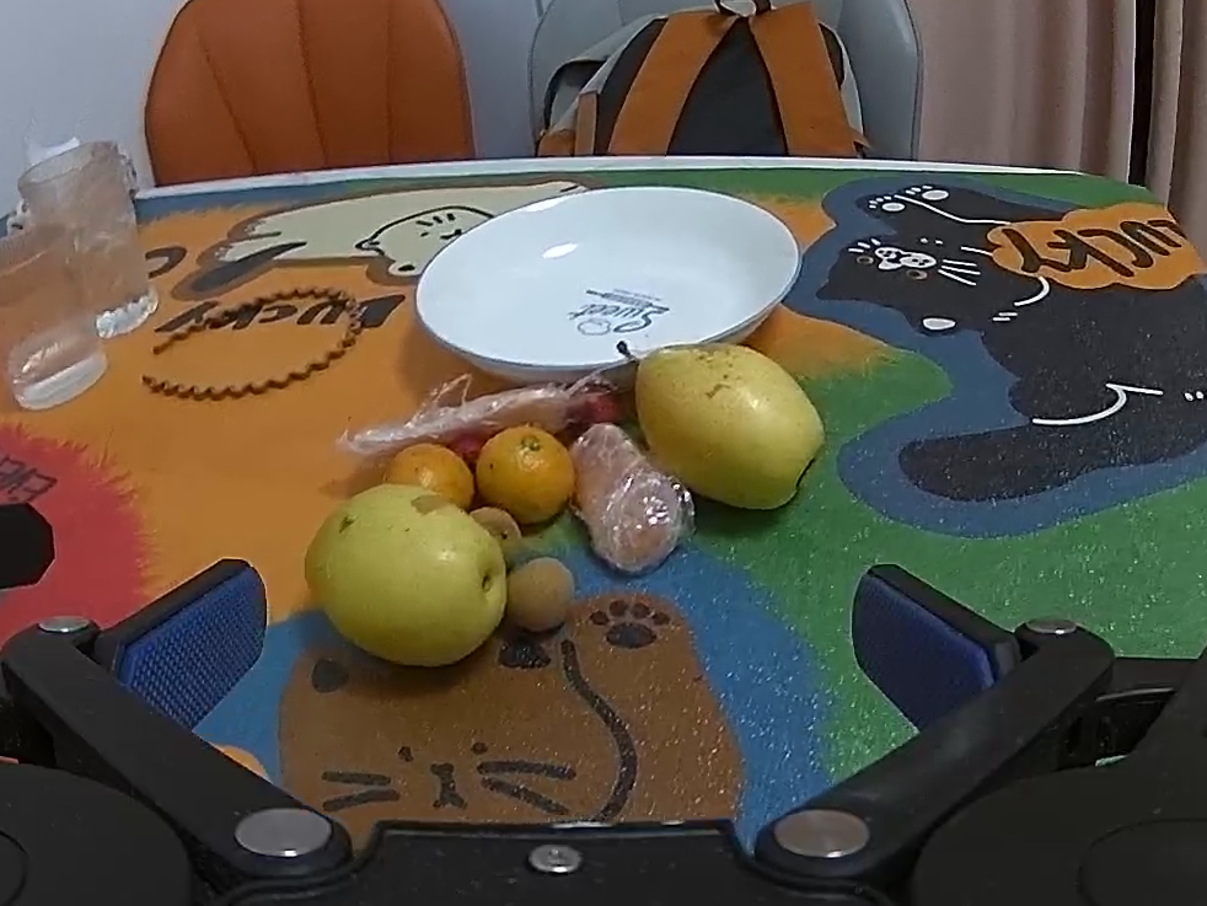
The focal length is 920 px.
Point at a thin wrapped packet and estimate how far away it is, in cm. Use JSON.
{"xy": [481, 413], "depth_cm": 39.3}
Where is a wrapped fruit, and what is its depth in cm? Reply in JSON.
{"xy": [628, 515], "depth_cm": 34.5}
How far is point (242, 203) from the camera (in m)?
0.80
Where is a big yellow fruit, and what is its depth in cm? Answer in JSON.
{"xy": [407, 577], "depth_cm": 29.4}
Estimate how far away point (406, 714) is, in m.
0.30
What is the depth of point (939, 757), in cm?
6.6
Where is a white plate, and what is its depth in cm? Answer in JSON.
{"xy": [610, 282], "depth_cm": 53.9}
